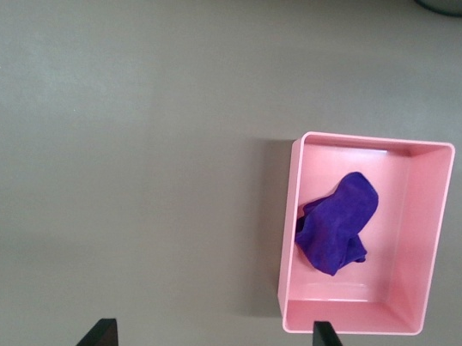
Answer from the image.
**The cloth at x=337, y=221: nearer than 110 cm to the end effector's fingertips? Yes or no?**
Yes.

